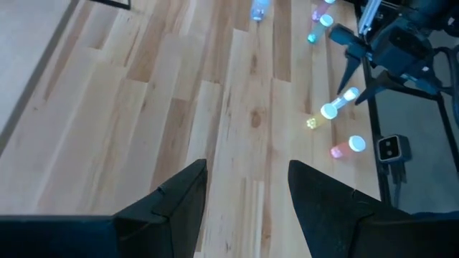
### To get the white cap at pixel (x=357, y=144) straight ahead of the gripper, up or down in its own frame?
down

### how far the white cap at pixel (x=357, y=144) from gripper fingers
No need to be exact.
34 cm

